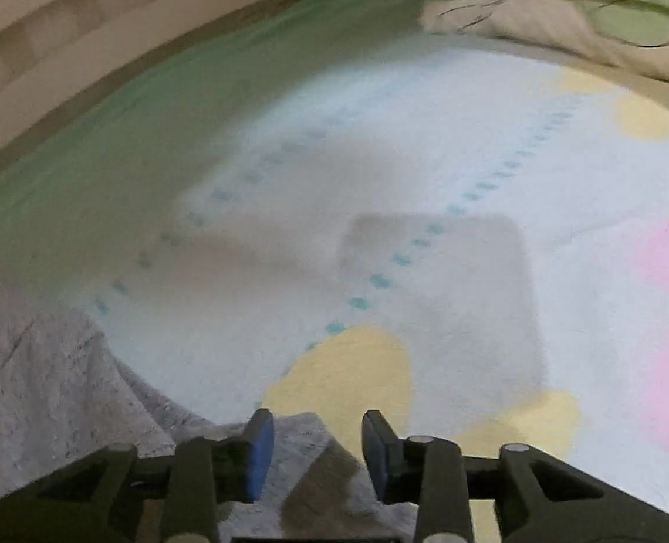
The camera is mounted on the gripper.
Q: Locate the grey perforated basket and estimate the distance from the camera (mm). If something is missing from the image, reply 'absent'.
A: absent
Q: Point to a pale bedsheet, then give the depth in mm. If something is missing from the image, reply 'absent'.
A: (x=454, y=123), 311 millimeters
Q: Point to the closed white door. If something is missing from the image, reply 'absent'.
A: absent
